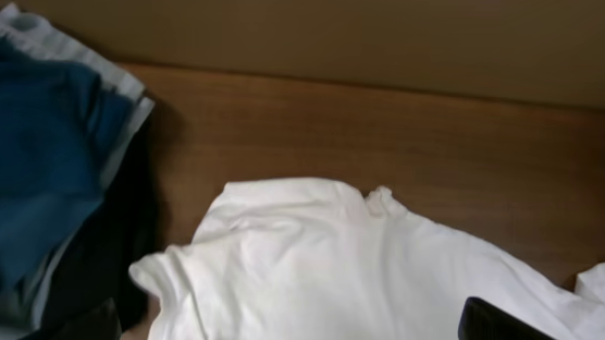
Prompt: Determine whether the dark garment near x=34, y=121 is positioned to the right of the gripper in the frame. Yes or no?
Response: No.

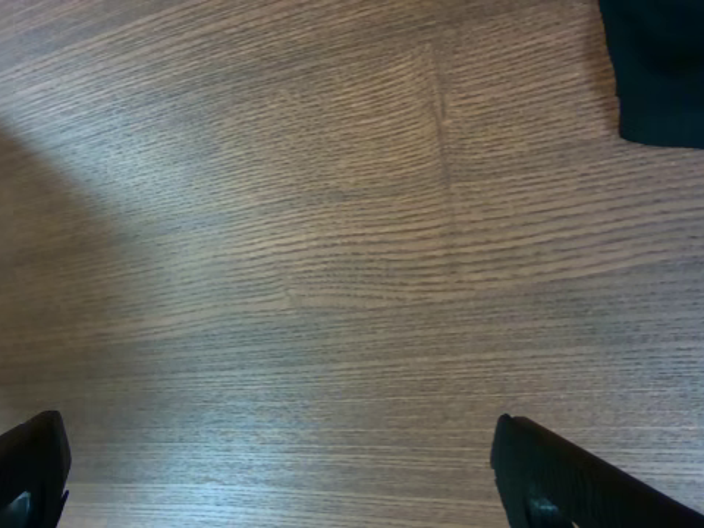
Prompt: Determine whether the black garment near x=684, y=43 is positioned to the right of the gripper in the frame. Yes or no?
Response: Yes.

